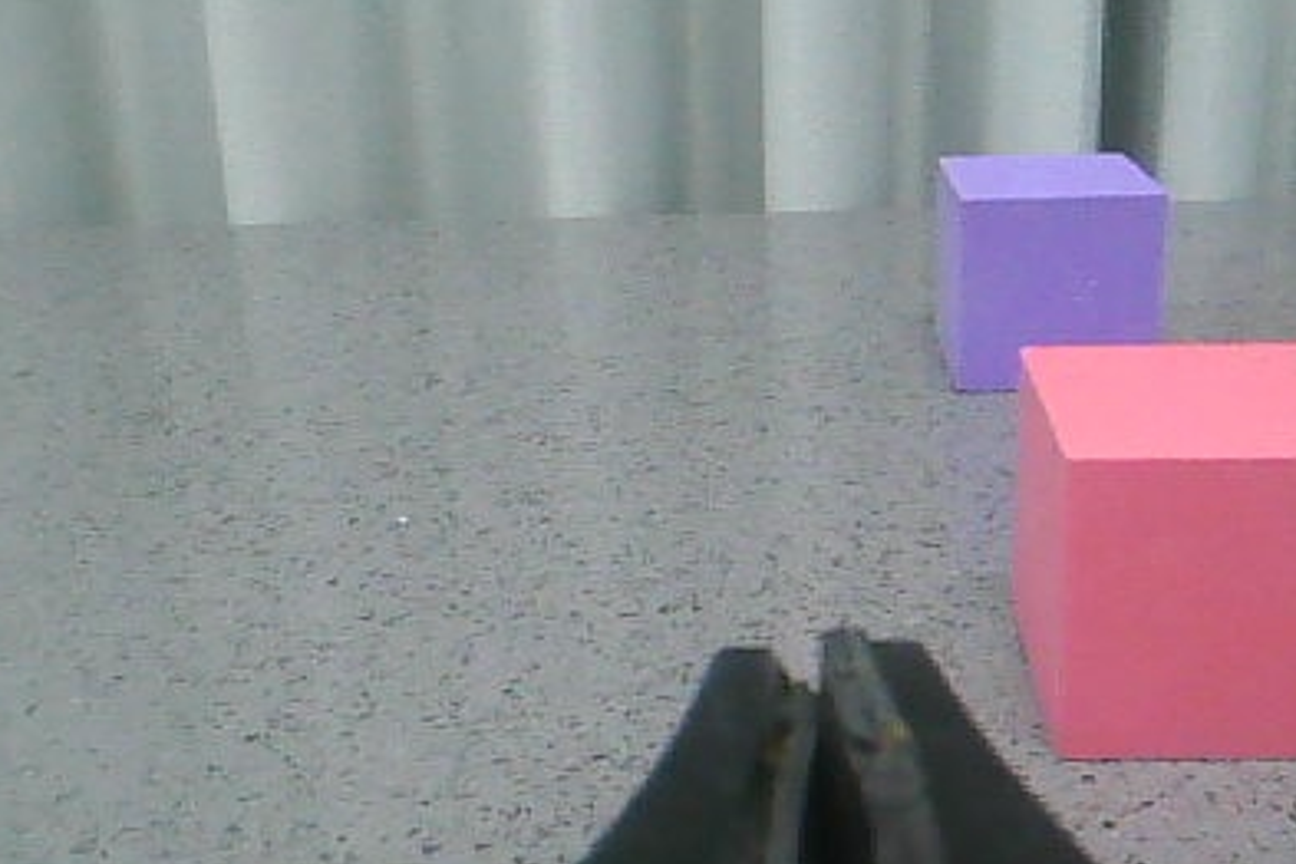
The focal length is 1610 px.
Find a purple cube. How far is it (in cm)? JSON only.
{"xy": [1053, 242], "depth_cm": 46.7}
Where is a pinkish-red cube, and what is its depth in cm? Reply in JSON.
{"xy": [1215, 489], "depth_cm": 27.9}
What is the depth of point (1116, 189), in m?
0.470
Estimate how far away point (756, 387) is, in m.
0.488
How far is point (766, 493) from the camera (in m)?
0.414
